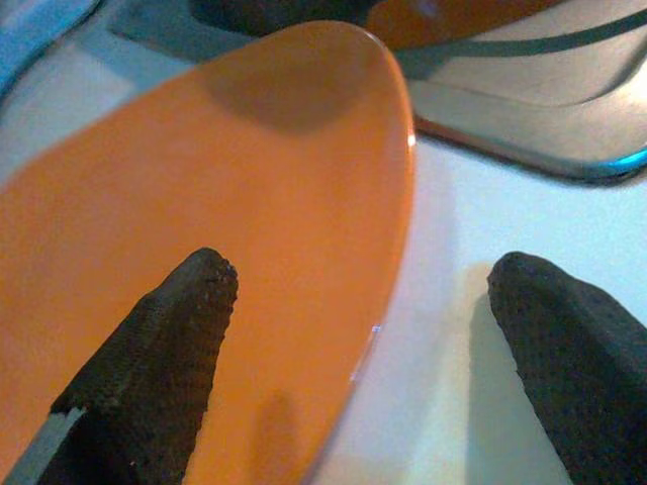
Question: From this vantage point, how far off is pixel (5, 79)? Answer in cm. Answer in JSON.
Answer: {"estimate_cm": 37.0}

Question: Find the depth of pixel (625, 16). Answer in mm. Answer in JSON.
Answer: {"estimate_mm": 140}

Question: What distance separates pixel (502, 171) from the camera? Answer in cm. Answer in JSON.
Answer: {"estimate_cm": 12.8}

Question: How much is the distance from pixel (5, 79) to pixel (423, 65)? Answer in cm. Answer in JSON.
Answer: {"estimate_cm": 39.8}

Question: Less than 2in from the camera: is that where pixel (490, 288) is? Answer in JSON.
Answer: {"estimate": false}

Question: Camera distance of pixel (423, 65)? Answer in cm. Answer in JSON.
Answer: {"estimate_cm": 16.7}

